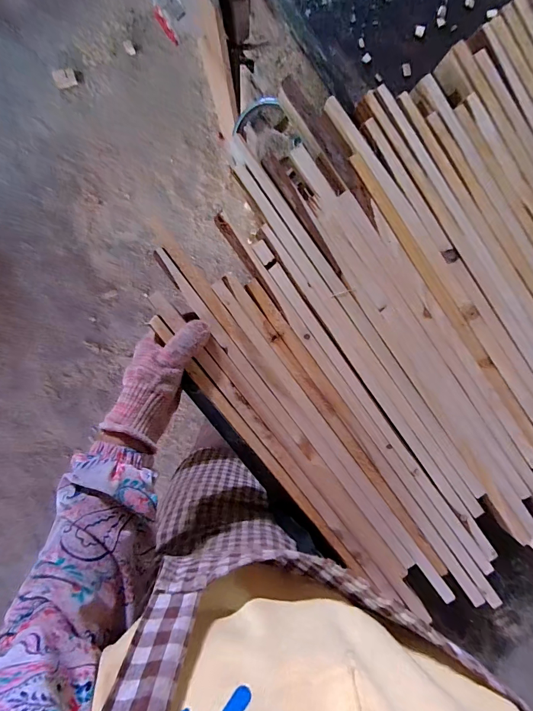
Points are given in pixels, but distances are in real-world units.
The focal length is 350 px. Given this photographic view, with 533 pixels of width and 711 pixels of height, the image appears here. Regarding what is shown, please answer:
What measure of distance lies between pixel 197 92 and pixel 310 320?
0.979 metres

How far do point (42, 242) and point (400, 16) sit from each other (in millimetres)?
1061

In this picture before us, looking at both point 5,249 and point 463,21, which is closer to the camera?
point 463,21

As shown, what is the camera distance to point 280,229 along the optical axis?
368mm

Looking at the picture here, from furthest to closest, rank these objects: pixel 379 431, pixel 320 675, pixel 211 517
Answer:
pixel 211 517
pixel 379 431
pixel 320 675

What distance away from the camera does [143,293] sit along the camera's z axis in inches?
45.26

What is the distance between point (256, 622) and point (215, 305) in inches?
10.86

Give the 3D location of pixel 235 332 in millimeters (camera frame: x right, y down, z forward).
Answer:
(-34, -26, 380)

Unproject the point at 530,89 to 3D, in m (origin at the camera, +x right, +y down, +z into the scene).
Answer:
(0.275, -0.277, 0.361)

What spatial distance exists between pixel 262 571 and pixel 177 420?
0.970m

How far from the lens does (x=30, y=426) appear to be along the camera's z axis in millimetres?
1179

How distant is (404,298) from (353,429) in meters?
0.161

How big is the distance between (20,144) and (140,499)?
3.758 feet

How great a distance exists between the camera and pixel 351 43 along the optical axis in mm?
379

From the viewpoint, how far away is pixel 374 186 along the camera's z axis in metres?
0.366

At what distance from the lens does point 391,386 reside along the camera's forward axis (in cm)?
40.1

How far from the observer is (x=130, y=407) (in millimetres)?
345

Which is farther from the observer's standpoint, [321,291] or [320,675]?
[321,291]

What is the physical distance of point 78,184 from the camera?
1.032m

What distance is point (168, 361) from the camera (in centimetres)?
36.0

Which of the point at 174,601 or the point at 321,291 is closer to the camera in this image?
the point at 174,601

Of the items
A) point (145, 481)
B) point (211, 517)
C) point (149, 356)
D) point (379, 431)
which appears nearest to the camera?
point (145, 481)

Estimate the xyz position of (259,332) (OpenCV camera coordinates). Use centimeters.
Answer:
(-0.7, -2.6, 38.2)
